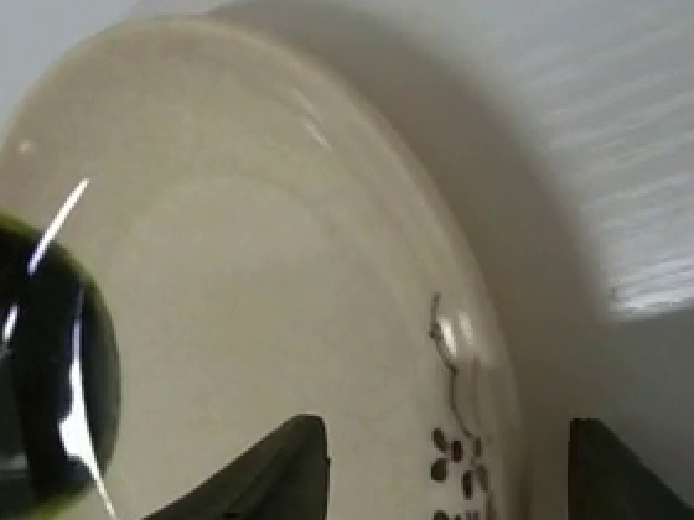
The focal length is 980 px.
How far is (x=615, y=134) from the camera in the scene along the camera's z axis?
0.450ft

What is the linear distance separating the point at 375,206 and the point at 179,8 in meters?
0.061

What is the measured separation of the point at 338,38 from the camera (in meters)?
0.170

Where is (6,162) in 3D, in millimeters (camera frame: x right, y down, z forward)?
(-70, -20, 216)

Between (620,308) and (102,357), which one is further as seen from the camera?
(102,357)

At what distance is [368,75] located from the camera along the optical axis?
16.7cm

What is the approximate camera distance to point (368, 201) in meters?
0.169

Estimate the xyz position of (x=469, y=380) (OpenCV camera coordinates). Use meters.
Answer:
(0.020, 0.019, 0.153)

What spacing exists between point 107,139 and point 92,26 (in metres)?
0.026

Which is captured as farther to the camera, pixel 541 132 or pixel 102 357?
pixel 102 357

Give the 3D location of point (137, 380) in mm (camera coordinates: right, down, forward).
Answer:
(-45, 26, 219)

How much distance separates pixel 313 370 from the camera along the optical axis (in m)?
0.183

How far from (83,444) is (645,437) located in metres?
0.137

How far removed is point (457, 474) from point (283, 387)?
4.3cm

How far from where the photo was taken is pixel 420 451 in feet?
0.550

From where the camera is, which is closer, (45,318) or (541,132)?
(541,132)

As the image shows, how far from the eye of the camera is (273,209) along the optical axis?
0.607 ft

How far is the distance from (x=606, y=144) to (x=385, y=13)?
4.6 cm

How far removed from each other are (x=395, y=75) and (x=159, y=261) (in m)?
0.073

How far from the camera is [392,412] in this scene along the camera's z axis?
0.561 feet

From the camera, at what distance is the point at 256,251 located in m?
0.189
